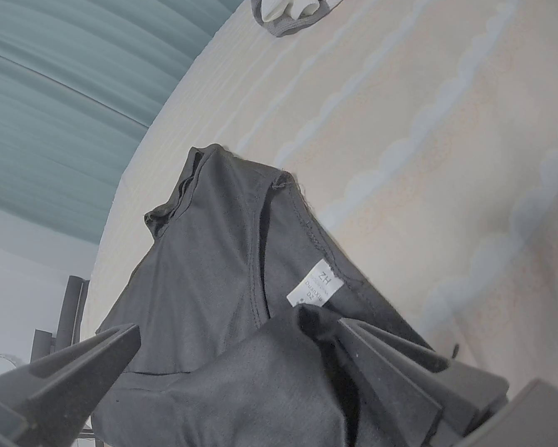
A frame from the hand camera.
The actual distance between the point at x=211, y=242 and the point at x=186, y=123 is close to 40 cm.
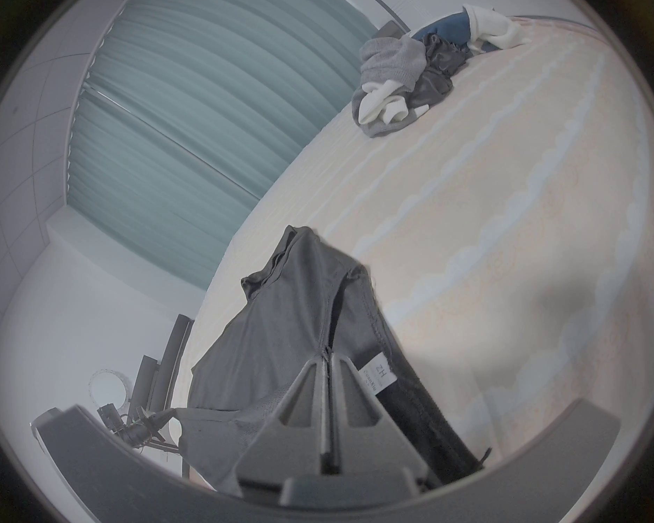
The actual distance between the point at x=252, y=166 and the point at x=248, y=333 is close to 150 cm.
